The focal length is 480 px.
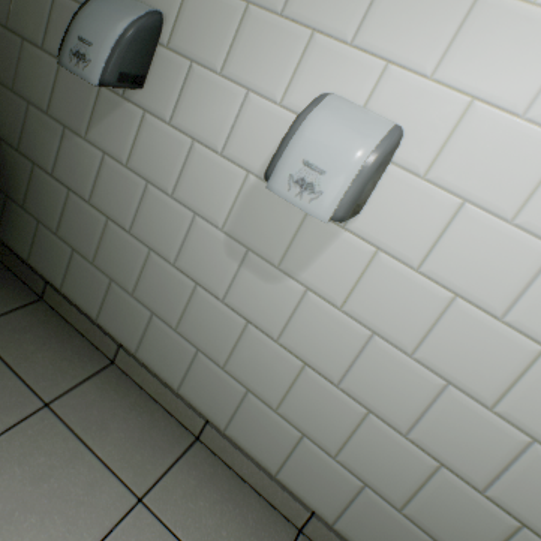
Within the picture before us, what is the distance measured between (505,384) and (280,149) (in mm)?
931

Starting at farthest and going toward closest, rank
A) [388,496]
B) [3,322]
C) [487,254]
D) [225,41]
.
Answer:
[3,322], [388,496], [225,41], [487,254]

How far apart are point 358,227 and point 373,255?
10 centimetres

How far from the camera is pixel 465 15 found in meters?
1.30

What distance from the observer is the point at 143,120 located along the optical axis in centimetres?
177

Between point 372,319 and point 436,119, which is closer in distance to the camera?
point 436,119

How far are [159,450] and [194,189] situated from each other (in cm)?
103

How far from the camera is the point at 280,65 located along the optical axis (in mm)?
1513

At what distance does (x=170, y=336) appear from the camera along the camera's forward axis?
201 centimetres

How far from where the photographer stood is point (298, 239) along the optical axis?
166 cm

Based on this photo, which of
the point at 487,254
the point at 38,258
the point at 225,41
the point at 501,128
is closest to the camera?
the point at 501,128

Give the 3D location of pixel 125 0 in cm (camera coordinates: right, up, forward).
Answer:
(-52, 98, 158)

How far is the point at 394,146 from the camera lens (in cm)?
139

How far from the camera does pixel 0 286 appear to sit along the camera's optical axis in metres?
2.19

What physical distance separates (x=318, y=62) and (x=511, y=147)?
1.93 feet

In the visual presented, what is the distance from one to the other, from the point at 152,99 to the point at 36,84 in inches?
25.6

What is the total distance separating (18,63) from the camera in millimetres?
1949

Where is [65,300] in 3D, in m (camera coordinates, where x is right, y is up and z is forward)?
(-0.98, -0.14, 2.19)

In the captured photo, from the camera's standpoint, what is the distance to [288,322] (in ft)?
5.80

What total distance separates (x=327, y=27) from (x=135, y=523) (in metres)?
1.72

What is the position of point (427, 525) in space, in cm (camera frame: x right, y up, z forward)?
(49, -81, 177)

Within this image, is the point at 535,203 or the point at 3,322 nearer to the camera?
the point at 535,203

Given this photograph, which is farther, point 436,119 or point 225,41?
point 225,41
